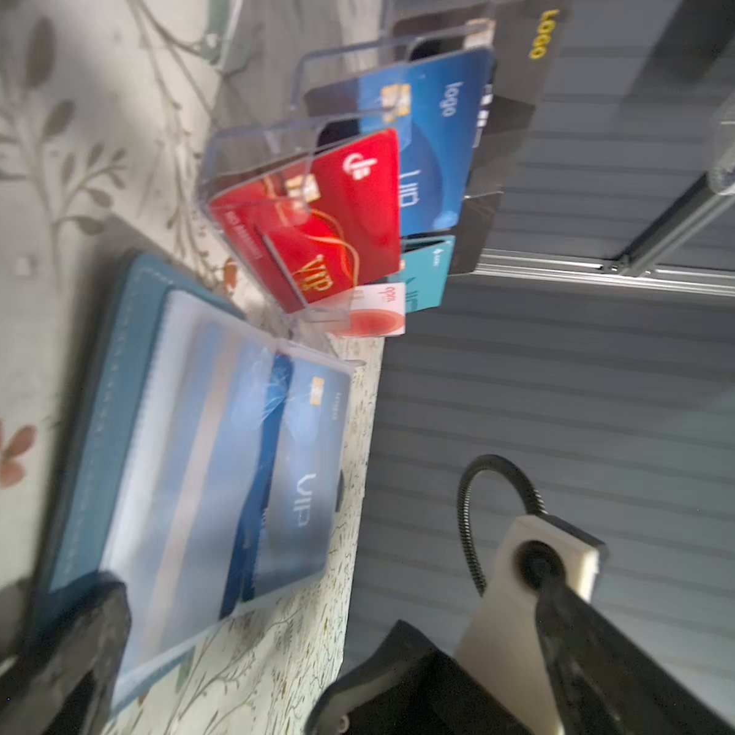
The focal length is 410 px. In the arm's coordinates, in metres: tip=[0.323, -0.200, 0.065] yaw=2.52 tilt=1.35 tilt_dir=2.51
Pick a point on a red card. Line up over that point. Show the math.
Red card: at (323, 212)
Where the gripper would land: (152, 570)
Offset right in the image ≈ 0.080 m
Offset up in the image ≈ 0.069 m
Image right, in the arm's axes = (cos(yaw), sin(yaw)) = (cos(2.52), sin(2.52)) = (-0.813, 0.582)
Image up, in the arm's axes = (-sin(yaw), cos(yaw)) = (-0.582, -0.813)
Move = offset right * image right + offset up * image up = 0.080 * (-0.813, 0.582) + 0.069 * (-0.582, -0.813) = (-0.105, -0.010) m
Goal = tip + move = (0.323, -0.200) + (-0.105, -0.010) = (0.218, -0.210) m
Length of the move = sqrt((-0.105)^2 + (-0.010)^2) = 0.105 m
Already lined up (within 0.02 m)? 0.105 >= 0.02, so no
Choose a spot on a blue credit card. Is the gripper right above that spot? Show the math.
Blue credit card: at (429, 90)
Where the gripper would land: (152, 570)
Offset right in the image ≈ 0.087 m
Offset up in the image ≈ 0.102 m
Image right, in the arm's axes = (cos(yaw), sin(yaw)) = (cos(2.52), sin(2.52)) = (-0.813, 0.582)
Image up, in the arm's axes = (-sin(yaw), cos(yaw)) = (-0.582, -0.813)
Move = offset right * image right + offset up * image up = 0.087 * (-0.813, 0.582) + 0.102 * (-0.582, -0.813) = (-0.130, -0.032) m
Goal = tip + move = (0.323, -0.200) + (-0.130, -0.032) = (0.193, -0.232) m
Length of the move = sqrt((-0.130)^2 + (-0.032)^2) = 0.134 m
Lined up (within 0.02 m)? 0.134 >= 0.02, so no
